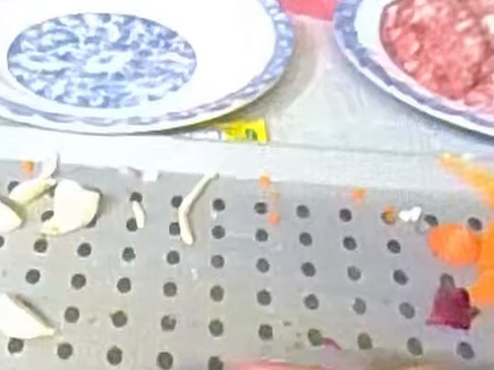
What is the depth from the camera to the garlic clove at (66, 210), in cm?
44.2
